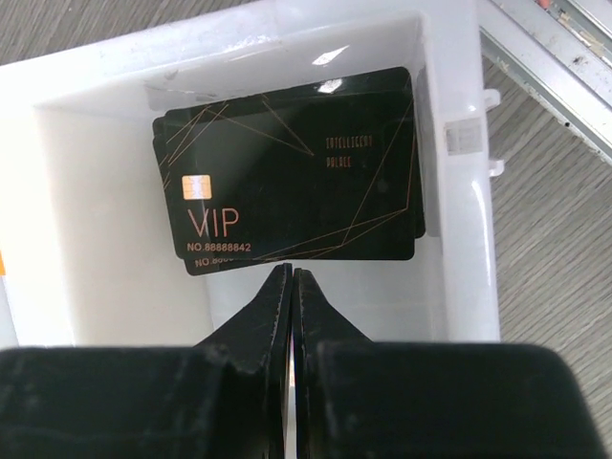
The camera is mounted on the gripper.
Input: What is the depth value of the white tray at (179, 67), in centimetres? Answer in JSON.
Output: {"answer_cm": 9.7}
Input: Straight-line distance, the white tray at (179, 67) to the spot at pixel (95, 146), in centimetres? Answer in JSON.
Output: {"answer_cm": 4.8}
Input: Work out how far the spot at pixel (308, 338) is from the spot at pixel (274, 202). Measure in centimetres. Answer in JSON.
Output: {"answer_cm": 6.7}
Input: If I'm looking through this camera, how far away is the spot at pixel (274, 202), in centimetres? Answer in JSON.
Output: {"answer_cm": 14.0}
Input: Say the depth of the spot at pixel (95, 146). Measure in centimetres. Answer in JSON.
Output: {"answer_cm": 12.6}
